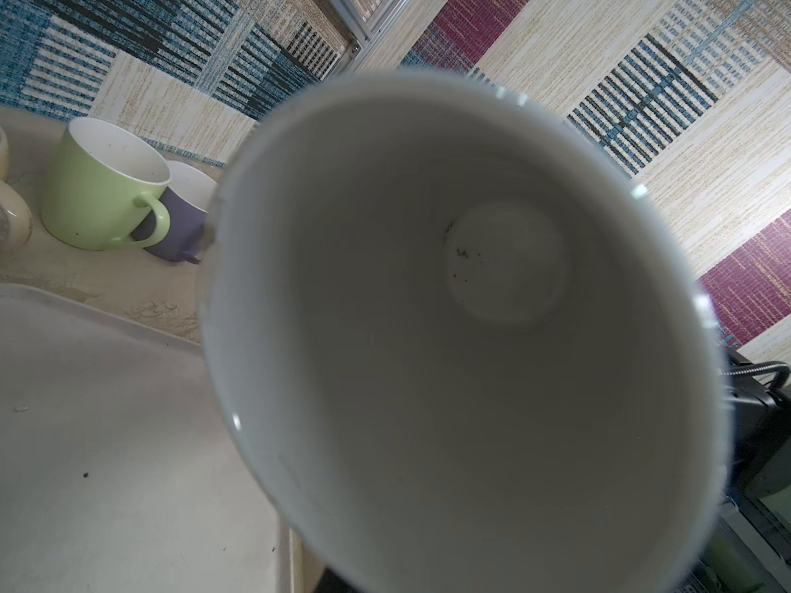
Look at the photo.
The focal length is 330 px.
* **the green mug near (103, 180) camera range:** 0.304 m
